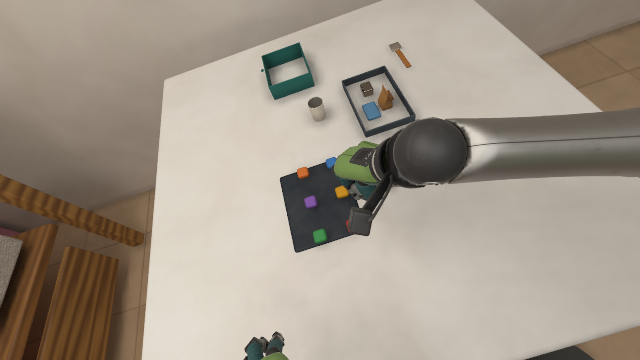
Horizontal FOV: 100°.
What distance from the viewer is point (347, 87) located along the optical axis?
0.85 meters

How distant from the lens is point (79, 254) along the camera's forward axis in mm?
1279

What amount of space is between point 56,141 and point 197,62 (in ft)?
2.77

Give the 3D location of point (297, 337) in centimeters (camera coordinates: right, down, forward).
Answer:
(-4.5, 31.4, 54.1)

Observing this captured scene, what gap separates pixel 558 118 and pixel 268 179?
0.61m

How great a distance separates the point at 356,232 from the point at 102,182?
1931 millimetres

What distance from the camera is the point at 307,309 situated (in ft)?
1.84

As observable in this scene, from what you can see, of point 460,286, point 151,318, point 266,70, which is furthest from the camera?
point 266,70

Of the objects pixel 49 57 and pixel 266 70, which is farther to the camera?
pixel 49 57

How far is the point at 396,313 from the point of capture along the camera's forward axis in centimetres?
52.5

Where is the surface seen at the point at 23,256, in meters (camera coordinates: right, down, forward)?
(-1.239, 0.320, 1.135)

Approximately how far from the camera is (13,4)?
0.89 meters

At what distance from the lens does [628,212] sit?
1.730 ft

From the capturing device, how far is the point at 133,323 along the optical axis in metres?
1.40

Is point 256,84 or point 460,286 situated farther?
point 256,84

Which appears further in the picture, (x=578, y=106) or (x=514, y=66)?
(x=514, y=66)

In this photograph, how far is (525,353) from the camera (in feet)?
1.51

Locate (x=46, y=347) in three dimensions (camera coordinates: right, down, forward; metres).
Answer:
(-1.048, 0.642, 1.040)

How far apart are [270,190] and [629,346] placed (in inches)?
55.00

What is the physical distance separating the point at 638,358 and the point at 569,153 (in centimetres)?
131.0

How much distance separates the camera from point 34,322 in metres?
1.52

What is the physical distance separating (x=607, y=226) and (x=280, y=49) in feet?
3.15

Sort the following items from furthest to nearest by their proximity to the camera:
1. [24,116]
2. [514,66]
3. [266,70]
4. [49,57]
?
[24,116] > [49,57] > [266,70] > [514,66]
